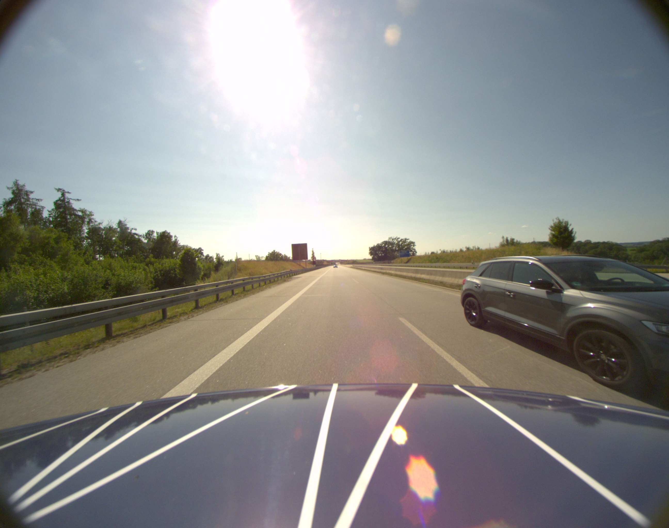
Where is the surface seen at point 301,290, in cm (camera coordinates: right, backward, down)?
(-216, -1495, 155)

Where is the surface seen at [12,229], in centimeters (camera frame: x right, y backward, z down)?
(-5315, -3855, -605)

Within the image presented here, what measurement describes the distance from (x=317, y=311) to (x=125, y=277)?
1551 inches

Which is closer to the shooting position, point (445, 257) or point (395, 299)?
point (395, 299)

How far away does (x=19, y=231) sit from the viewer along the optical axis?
4006 centimetres

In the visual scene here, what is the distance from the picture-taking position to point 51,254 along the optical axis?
4775cm

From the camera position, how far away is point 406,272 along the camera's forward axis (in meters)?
24.2

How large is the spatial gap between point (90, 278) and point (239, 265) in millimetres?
15920

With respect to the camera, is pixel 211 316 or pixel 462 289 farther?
pixel 211 316

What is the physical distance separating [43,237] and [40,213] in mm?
39236

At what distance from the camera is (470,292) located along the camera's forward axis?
19.0ft

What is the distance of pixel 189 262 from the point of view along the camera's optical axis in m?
25.4

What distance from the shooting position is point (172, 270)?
137 feet

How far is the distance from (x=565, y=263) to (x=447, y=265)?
17275mm

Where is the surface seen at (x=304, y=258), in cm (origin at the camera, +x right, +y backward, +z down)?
(-1072, -7971, -286)

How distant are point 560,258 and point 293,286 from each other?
32153 millimetres

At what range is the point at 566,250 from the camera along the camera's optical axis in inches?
1165

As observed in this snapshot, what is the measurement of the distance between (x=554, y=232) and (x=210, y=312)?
140 feet

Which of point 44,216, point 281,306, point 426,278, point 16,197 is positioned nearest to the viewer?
point 281,306

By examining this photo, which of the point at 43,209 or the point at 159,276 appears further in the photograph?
the point at 43,209

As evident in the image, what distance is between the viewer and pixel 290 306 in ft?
31.6

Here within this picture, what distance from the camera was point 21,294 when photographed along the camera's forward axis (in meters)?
21.2

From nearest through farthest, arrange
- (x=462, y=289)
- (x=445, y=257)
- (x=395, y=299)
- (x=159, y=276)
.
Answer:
(x=462, y=289) → (x=395, y=299) → (x=159, y=276) → (x=445, y=257)
